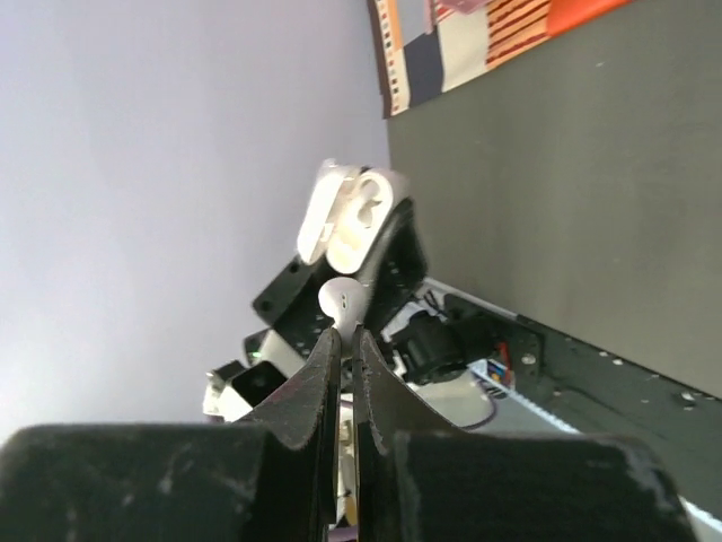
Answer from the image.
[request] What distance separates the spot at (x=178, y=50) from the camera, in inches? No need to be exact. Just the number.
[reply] 26
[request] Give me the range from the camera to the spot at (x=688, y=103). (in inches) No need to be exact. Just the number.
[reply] 14
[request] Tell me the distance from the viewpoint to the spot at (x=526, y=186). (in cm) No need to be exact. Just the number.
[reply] 52
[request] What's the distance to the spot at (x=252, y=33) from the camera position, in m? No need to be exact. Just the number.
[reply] 0.69
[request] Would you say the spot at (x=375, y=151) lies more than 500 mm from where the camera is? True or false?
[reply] true
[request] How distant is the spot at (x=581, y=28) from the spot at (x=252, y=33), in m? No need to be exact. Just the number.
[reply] 0.49
